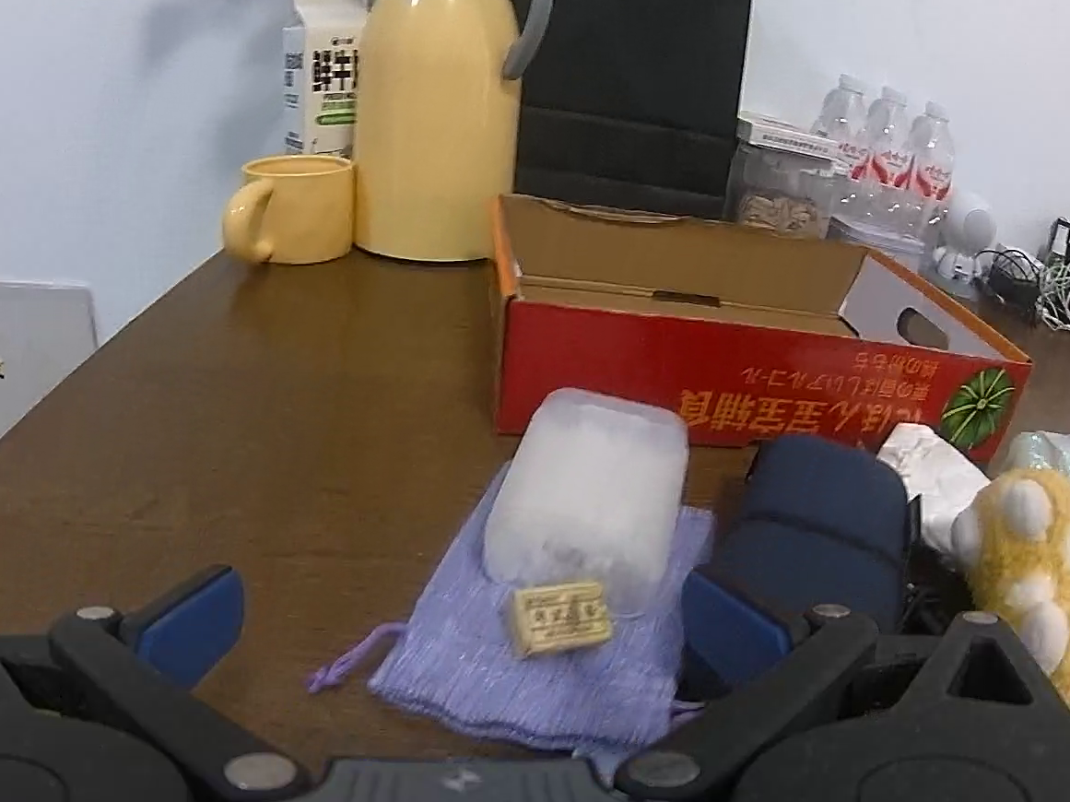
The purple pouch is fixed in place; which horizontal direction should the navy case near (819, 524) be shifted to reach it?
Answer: left
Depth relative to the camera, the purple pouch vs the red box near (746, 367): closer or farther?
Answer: closer
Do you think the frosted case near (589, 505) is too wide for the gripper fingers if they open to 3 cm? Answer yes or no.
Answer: yes
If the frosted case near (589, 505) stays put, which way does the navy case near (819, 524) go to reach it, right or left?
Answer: left
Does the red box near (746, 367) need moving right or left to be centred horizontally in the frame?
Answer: left
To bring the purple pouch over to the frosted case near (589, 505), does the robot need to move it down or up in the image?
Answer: up
